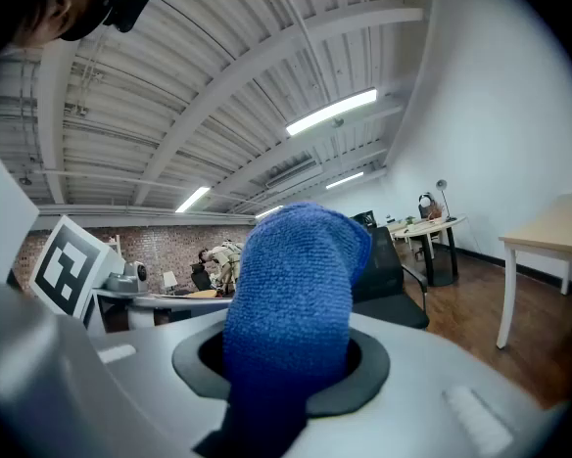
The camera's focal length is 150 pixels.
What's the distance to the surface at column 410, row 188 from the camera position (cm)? 293.8 cm.
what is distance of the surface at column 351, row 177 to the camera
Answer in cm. 411.1 cm.
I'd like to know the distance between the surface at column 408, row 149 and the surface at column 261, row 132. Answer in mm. 3026 mm.
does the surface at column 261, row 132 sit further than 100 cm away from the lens Yes.
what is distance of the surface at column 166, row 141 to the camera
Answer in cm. 151.2 cm.
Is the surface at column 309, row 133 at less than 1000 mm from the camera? No.
